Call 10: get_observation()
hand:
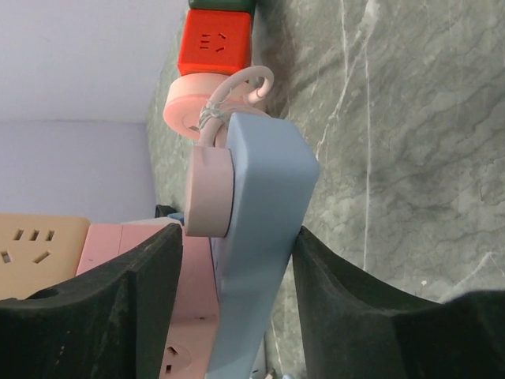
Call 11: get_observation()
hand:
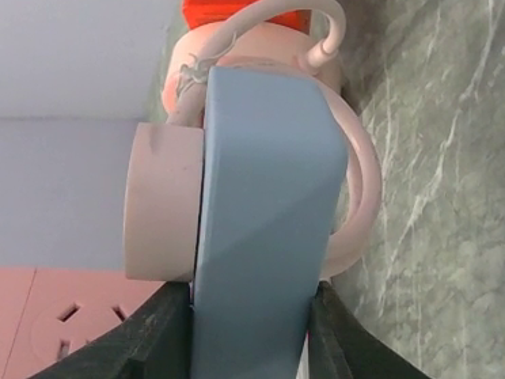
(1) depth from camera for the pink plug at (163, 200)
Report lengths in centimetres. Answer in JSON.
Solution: {"answer_cm": 12.3}
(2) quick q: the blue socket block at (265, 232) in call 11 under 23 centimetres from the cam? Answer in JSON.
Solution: {"answer": true}
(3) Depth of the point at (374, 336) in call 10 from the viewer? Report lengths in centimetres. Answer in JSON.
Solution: {"answer_cm": 4.9}
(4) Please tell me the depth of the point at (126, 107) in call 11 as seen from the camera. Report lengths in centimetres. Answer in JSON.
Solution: {"answer_cm": 93.7}
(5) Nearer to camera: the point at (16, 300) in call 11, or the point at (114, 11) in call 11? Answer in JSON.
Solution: {"answer": "point at (16, 300) in call 11"}
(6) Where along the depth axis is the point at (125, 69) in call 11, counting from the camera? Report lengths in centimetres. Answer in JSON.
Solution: {"answer_cm": 83.0}
